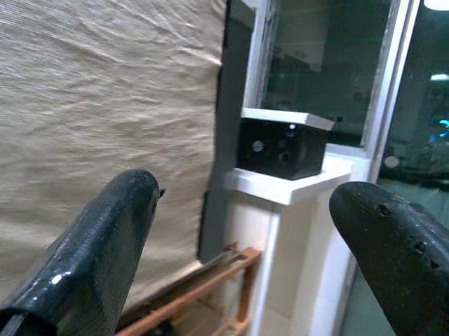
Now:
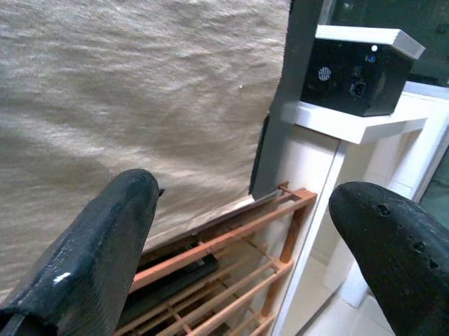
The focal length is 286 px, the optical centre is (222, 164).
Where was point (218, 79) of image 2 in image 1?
[159, 171]
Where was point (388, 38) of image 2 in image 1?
[301, 119]
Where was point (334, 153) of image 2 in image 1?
[271, 214]
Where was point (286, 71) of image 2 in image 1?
[218, 154]
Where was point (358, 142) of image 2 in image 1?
[288, 203]
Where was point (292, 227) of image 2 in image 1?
[245, 285]
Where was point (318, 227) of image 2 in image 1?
[266, 284]
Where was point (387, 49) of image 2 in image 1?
[302, 127]
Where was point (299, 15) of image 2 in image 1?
[224, 113]
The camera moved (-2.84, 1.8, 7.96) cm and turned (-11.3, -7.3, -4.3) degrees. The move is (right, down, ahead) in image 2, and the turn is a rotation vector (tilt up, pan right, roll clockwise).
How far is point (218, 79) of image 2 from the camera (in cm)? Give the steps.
Match in image 1: (159, 171)
Lens distortion: small
With the camera's turn undone = (159, 171) rotated by (11.3, 7.3, 4.3) degrees = (198, 111)
Disparity in y = 111 − 79 = 32 px
Pixels from centre = 111 − 164 = -53 px
Depth = (focal length × move down − pixels from centre × move ahead) / disparity = (286 × 1.8 − (-53) × 7.96) / 32 = (514.8 − (-421.88)) / 32 = 936.68 / 32 = 29.3 cm
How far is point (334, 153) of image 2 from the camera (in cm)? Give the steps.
Match in image 1: (271, 214)
Lens distortion: small
With the camera's turn undone = (271, 214) rotated by (11.3, 7.3, 4.3) degrees = (307, 163)
Disparity in x = 307 − 334 = -27 px
Pixels from centre = 307 − 222 = 85 px
Depth = (focal length × move right − pixels from centre × move ahead) / disparity = (286 × (-2.84) − 85 × 7.96) / (-27) = (-812.24 − 676.6) / (-27) = -1488.84 / (-27) = 55.1 cm
